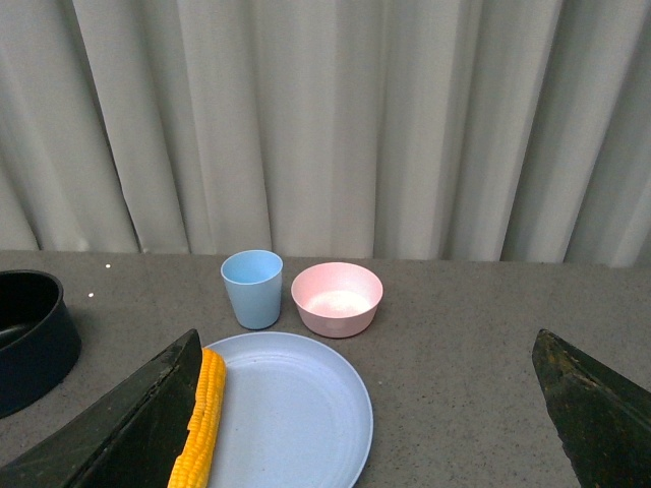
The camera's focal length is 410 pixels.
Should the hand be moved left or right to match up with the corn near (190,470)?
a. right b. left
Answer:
b
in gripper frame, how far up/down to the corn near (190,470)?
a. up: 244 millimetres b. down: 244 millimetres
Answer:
b
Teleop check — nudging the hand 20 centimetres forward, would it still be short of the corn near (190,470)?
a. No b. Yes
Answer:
a
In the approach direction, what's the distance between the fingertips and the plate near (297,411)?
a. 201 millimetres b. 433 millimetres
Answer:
a
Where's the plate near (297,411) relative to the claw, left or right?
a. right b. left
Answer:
b
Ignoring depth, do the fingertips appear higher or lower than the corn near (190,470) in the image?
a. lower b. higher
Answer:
b
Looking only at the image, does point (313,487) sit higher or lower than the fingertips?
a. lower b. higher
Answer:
a
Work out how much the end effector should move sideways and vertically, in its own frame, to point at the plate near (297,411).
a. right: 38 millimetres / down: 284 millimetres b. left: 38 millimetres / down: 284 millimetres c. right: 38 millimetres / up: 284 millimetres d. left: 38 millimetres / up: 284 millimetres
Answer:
b
